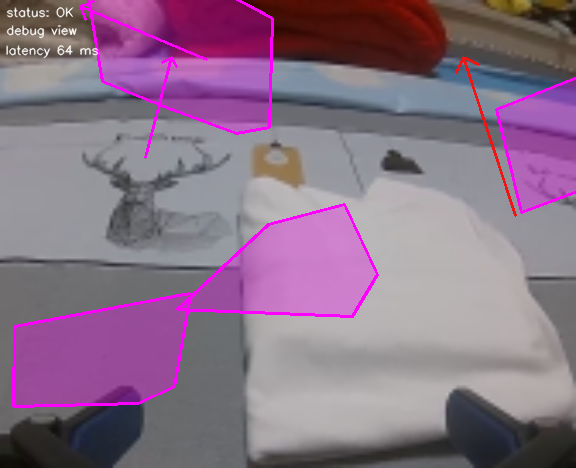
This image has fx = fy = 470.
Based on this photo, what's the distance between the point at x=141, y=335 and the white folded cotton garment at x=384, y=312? About 18.7 centimeters
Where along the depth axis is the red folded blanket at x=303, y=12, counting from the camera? About 84.9 centimeters
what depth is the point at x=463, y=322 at About 32.6 centimeters
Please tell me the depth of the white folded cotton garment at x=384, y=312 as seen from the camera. About 32.7 centimeters
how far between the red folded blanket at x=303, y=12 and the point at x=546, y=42 About 106.4 centimeters
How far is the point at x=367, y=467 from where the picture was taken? About 26.9 centimeters
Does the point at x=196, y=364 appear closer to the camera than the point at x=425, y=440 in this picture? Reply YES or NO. NO
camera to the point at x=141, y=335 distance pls About 34.4 centimeters
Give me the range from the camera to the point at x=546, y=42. About 138.0 centimeters
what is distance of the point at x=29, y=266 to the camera About 39.2 centimeters
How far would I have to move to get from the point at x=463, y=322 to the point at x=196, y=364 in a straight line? About 20.1 centimeters
